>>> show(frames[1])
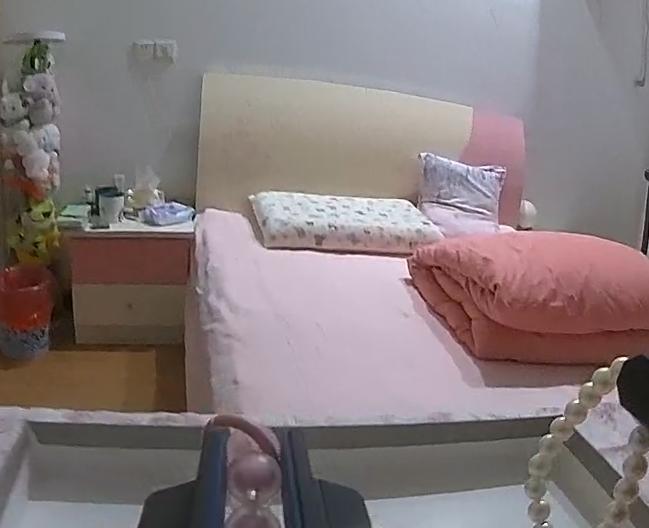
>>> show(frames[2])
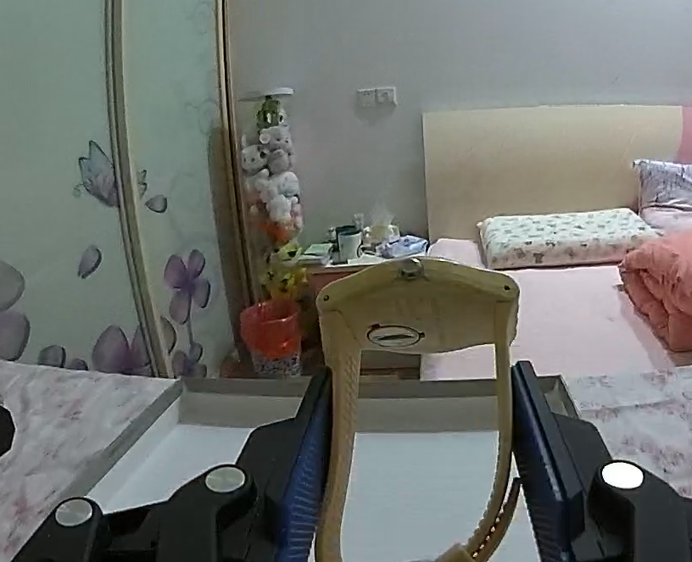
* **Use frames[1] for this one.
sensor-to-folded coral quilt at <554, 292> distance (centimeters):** 114
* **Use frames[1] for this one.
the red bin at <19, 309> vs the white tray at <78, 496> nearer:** white tray
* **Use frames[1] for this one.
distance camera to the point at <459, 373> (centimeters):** 111
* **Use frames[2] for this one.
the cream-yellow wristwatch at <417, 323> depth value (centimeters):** 13
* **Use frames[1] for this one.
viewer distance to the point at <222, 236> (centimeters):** 178
